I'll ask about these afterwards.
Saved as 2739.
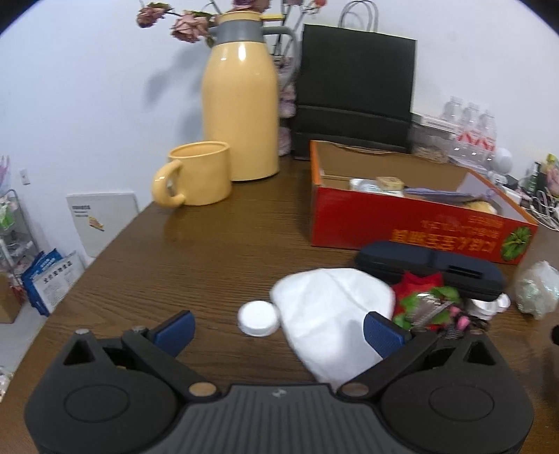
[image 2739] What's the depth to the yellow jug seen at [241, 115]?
38.0cm
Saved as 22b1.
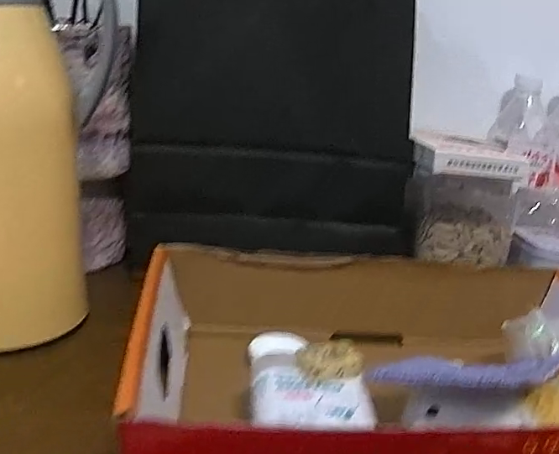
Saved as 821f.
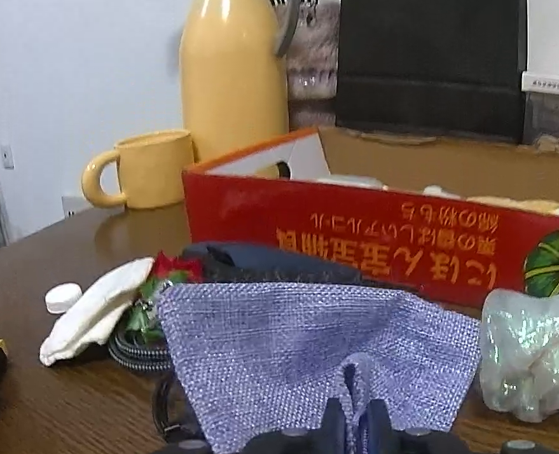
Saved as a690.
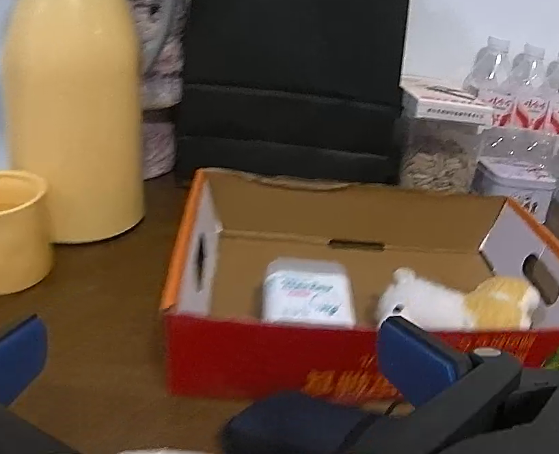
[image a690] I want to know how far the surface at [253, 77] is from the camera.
58.1cm
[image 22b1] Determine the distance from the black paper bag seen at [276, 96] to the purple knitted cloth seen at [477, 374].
34.1cm
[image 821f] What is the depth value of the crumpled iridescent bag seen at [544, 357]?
16.7cm
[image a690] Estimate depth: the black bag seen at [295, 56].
56.9cm
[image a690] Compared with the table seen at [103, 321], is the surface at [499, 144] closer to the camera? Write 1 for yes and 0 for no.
0
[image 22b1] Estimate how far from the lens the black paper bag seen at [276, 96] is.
56.9cm
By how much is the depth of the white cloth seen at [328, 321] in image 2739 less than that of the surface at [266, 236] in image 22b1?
41.5cm
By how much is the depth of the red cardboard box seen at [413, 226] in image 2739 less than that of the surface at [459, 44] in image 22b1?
42.3cm
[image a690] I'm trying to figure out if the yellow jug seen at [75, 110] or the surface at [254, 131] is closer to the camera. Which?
the yellow jug seen at [75, 110]
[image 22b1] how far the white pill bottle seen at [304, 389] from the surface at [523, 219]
45.2cm
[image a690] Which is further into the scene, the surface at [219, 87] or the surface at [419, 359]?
the surface at [219, 87]
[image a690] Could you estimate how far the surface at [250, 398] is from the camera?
32.2cm
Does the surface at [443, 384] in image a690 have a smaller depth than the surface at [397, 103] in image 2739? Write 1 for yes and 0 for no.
1
